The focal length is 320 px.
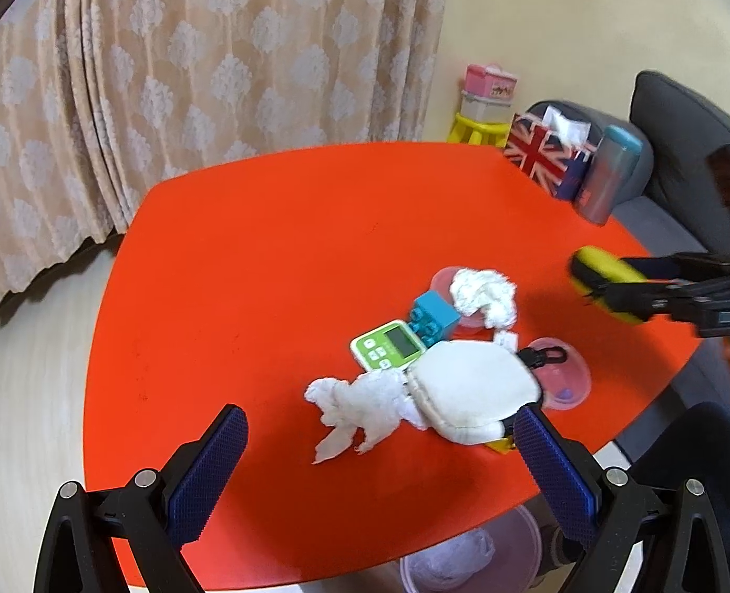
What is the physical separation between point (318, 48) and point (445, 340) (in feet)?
3.62

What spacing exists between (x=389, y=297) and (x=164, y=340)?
19.6cm

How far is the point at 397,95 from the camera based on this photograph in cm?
114.1

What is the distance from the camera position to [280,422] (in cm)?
19.5

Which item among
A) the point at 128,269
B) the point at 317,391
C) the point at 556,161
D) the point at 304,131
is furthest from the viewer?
the point at 304,131

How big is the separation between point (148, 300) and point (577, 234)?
0.53 meters

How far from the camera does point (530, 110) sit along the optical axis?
1.761 ft

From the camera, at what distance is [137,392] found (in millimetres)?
196

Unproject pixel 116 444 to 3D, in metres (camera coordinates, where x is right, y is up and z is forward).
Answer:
(-0.184, -0.103, 0.166)

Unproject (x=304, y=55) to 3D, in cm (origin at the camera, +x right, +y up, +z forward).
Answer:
(-21.9, 82.8, 86.9)

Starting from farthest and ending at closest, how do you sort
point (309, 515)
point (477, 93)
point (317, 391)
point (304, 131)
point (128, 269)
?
point (477, 93), point (304, 131), point (128, 269), point (317, 391), point (309, 515)

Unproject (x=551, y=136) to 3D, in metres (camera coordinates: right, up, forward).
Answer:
(0.293, 0.264, 0.410)

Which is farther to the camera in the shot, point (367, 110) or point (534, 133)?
point (367, 110)

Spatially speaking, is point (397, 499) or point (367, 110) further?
point (367, 110)

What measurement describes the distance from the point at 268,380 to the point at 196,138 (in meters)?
1.08

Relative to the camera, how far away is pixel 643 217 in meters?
0.58

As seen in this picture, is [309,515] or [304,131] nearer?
[309,515]

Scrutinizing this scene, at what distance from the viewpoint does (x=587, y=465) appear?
2.45 inches

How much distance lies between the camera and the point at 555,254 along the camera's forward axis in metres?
0.34

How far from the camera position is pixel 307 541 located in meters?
0.14

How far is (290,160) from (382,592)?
75.1cm

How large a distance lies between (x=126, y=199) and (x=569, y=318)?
118.2 cm

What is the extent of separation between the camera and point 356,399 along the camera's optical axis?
184 mm
